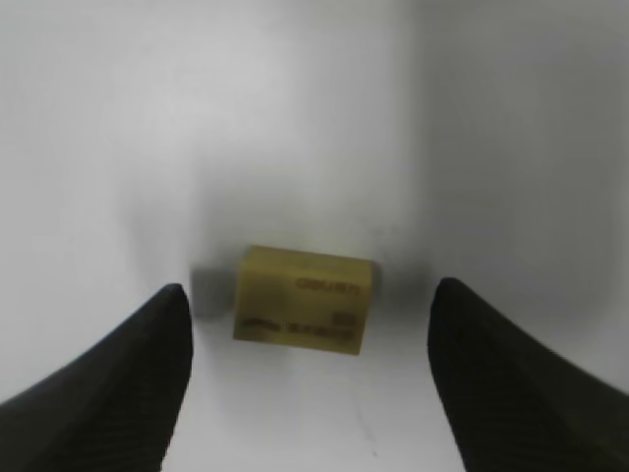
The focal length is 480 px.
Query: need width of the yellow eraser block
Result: Approximately 30mm
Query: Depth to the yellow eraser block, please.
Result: Approximately 109mm
